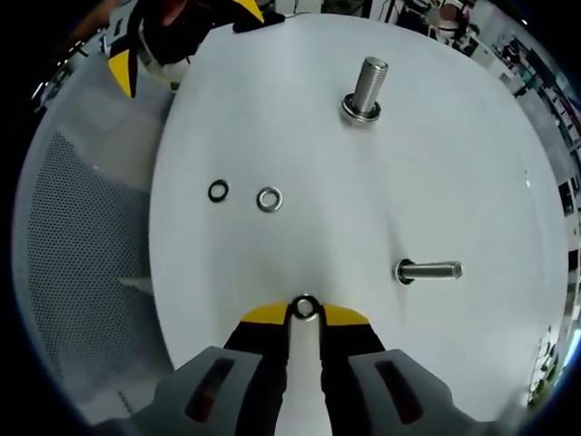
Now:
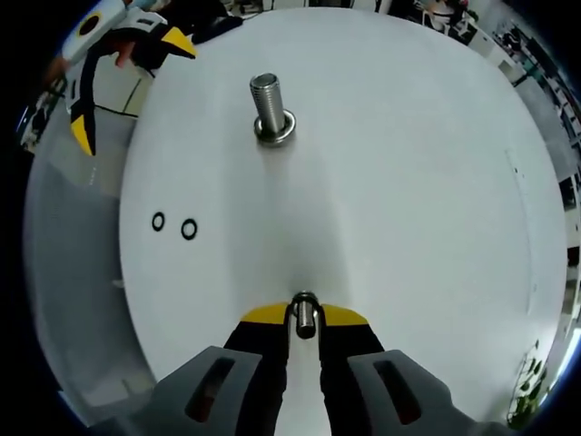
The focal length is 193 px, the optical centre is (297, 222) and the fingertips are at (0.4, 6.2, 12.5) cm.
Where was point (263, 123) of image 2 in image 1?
[356, 101]
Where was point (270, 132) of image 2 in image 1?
[360, 112]
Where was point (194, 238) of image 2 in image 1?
[273, 210]
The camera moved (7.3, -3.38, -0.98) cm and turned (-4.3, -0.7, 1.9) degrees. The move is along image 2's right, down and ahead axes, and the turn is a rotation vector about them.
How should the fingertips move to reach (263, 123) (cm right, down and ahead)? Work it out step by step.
In image 1: (356, 101)
Lens distortion: too large to triangulate
Depth ≈ 13.5 cm
Right of the camera ≈ -2.7 cm
Down from the camera ≈ -7.8 cm
From the fingertips = (right, down, depth) - fingertips = (-2.7, -7.8, 13.5) - (0.4, 6.2, 12.5) = (-3.1, -14.0, 1.0) cm
If I closed now, would that point be between the fingertips? no
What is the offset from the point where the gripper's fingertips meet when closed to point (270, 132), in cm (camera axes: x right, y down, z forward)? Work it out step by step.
In image 1: (360, 112)
Lens distortion: too large to triangulate
Depth ≈ 14.3 cm
Right of the camera ≈ -2.2 cm
Down from the camera ≈ -7.3 cm
From the fingertips = (right, down, depth) - fingertips = (-2.2, -7.3, 14.3) - (0.4, 6.2, 12.5) = (-2.6, -13.5, 1.8) cm
If I closed now, would that point be between the fingertips? no
